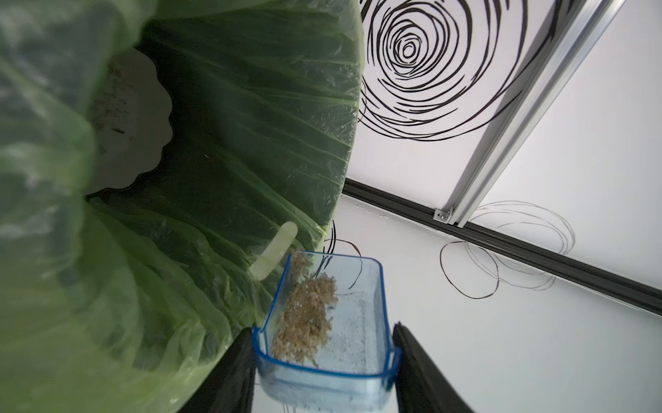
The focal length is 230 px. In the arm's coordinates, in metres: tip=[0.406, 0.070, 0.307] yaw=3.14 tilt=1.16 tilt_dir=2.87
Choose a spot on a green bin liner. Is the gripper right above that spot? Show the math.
Green bin liner: at (97, 296)
Going straight down, the gripper lands at: (325, 337)
Offset right in the image ≈ -0.032 m
Offset up in the image ≈ 0.046 m
Image right, in the arm's axes = (cos(yaw), sin(yaw)) = (cos(3.14), sin(3.14)) = (-1.000, 0.002)
Image up, in the arm's axes = (-sin(yaw), cos(yaw)) = (-0.002, -1.000)
Move = offset right · image right + offset up · image up = -0.032 · (-1.000, 0.002) + 0.046 · (-0.002, -1.000) = (0.032, -0.046) m
Goal = tip + move = (0.406, 0.070) + (0.032, -0.046) = (0.438, 0.024) m
Distance to move = √(0.032² + (-0.046)²) = 0.056 m
Lined up (within 0.02 m)? 0.056 ≥ 0.02, so no
